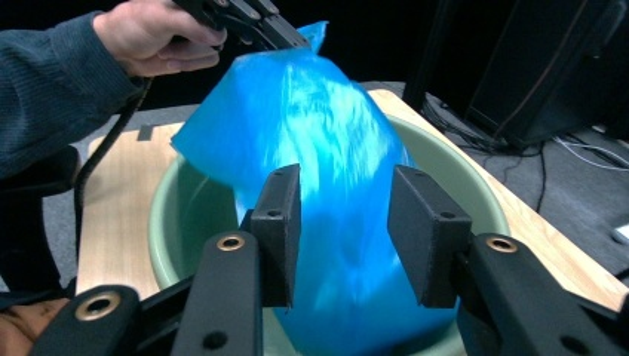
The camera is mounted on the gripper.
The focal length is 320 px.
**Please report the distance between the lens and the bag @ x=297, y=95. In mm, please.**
Its depth is about 191 mm.

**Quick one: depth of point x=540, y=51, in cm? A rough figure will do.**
The camera is 125 cm from point x=540, y=51.

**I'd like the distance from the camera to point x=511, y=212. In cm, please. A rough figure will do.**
48 cm from the camera.

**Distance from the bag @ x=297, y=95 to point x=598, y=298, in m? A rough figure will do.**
It comes to 0.44 m.

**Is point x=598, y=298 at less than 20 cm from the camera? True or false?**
False.

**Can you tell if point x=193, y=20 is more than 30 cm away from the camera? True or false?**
False.

